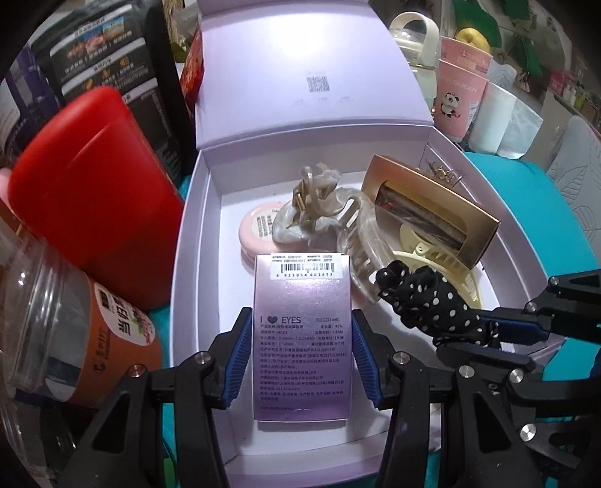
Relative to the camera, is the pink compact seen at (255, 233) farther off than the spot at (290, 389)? yes
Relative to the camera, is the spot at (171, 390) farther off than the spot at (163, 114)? no
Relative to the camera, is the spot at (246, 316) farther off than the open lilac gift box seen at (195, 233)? no
